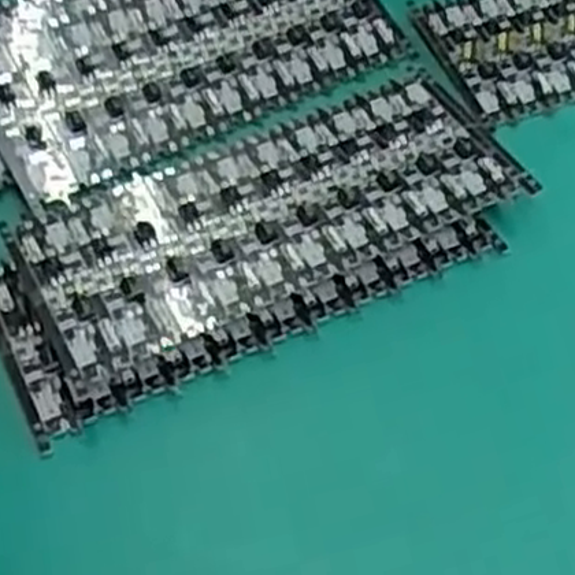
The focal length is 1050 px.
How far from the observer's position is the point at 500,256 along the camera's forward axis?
0.359 m

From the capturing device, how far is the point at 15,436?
1.073 feet

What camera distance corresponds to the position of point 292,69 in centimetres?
42.6

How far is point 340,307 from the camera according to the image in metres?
0.351

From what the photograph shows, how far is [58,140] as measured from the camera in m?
0.401

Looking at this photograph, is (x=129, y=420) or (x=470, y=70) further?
(x=470, y=70)

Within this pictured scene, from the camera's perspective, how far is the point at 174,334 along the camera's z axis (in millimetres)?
336

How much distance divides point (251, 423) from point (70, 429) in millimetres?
54

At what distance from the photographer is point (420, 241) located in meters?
0.355

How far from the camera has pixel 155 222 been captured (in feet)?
1.190

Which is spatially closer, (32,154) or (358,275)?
(358,275)

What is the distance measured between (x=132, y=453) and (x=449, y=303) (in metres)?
0.112

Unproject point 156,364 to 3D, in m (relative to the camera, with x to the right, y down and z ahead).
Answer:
(-0.040, 0.024, 0.335)

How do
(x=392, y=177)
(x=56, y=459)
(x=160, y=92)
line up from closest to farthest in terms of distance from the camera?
(x=56, y=459) < (x=392, y=177) < (x=160, y=92)

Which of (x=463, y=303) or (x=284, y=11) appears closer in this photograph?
(x=463, y=303)

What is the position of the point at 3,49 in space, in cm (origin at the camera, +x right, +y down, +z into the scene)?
(-11.1, -9.3, 42.2)

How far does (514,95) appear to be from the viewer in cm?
41.2

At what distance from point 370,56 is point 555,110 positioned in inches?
3.15

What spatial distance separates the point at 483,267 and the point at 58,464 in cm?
15.1

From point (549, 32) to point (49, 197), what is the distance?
0.696 feet

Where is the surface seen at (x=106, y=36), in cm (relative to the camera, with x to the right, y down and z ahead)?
(-7.2, -10.0, 42.4)

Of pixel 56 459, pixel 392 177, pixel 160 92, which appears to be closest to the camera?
pixel 56 459

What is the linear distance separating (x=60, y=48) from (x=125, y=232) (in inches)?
3.95
